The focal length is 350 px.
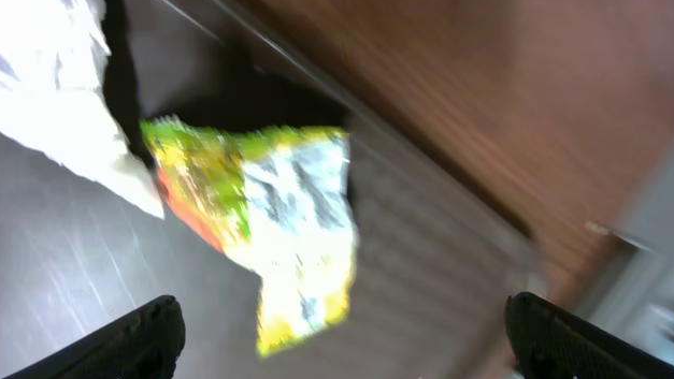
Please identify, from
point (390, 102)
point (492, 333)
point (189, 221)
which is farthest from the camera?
point (492, 333)

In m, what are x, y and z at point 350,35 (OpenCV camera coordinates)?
(0.007, -0.074, 0.169)

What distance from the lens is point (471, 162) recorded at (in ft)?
0.725

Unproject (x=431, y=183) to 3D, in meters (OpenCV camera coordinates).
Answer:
(0.058, -0.004, 0.212)

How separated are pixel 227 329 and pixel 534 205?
0.743ft

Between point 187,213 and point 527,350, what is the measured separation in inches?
5.02

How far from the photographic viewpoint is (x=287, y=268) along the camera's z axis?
16.6 cm

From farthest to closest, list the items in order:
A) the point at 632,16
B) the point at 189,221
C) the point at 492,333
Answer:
the point at 492,333 > the point at 632,16 > the point at 189,221

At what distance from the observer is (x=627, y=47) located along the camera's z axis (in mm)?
232

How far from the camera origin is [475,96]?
0.672 feet

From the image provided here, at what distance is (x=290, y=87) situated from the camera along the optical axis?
0.165m

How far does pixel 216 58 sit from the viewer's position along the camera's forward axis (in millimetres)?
151

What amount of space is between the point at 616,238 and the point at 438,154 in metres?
0.216

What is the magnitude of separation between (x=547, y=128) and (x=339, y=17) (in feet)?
0.535

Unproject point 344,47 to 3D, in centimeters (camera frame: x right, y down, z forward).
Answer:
(0.4, -6.9, 16.9)

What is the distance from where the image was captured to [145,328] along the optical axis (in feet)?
0.269

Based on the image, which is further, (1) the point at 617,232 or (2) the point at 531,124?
(1) the point at 617,232

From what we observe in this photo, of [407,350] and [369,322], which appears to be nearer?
[369,322]

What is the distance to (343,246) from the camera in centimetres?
17.9

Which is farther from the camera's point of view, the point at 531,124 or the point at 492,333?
the point at 492,333

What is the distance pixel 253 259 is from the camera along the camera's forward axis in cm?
15.4

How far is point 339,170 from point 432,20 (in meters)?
0.093

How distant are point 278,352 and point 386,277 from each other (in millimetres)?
82
